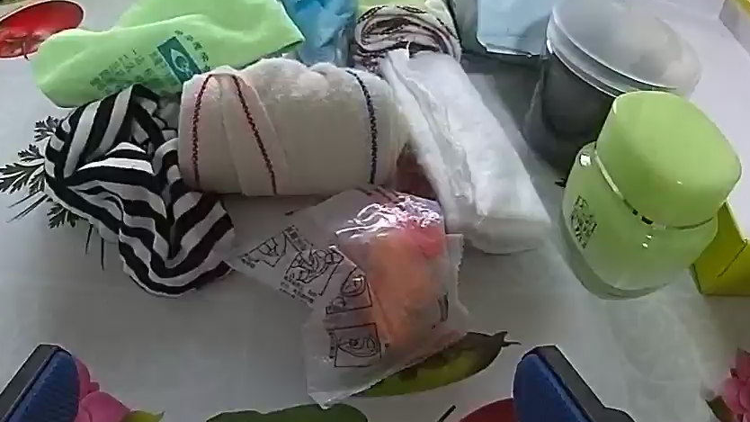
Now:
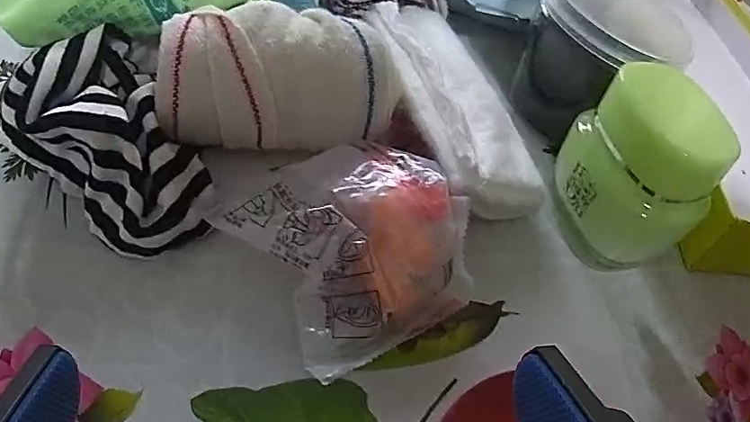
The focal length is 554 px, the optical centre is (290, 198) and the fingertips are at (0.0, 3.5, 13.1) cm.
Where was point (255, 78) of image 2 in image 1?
[266, 132]
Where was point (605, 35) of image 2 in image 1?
[604, 67]
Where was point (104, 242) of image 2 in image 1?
[136, 281]
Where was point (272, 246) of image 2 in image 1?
[281, 284]
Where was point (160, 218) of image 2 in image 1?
[184, 260]
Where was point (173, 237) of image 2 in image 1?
[195, 277]
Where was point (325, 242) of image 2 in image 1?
[328, 279]
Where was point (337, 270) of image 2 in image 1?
[339, 305]
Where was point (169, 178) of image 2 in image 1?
[191, 224]
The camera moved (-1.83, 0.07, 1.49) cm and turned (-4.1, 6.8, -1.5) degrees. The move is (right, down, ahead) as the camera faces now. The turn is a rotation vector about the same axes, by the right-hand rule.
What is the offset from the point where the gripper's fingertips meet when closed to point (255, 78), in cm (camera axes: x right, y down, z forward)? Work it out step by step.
In image 1: (266, 132)
Lens distortion: small
Without the rotation = (266, 132) rotated by (4.1, -6.8, 1.5) degrees = (201, 89)
Shift in x = 201 - 255 = -54 px
Pixels from centre = 201 - 290 = -89 px
Depth = (focal length * move right - pixels from centre * move ahead) / shift = (554 * (-1.83) - (-89) * 1.49) / (-54) = (-1013.82 - (-132.61)) / (-54) = -881.21 / (-54) = 16.3 cm
Right of the camera = (x - centre x) * depth / focal length = (255 - 290) * 16.3 / 554 = -1.0 cm
Down from the camera = (y - centre y) * depth / focal length = (78 - 198) * 16.3 / 554 = -3.5 cm
Offset = (right, down, depth) - fingertips = (-1.0, -3.5, 16.3) - (0.0, 3.5, 13.1) = (-1.0, -7.0, 3.2) cm
Between the fingers? no
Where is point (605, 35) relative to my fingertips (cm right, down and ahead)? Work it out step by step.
In image 1: (604, 67)
Lens distortion: too large to triangulate
Estimated depth ~ 17.0 cm
Right of the camera ~ 11.3 cm
Down from the camera ~ -5.9 cm
Offset = (right, down, depth) - fingertips = (11.3, -5.9, 17.0) - (0.0, 3.5, 13.1) = (11.3, -9.4, 3.9) cm
Between the fingers? no
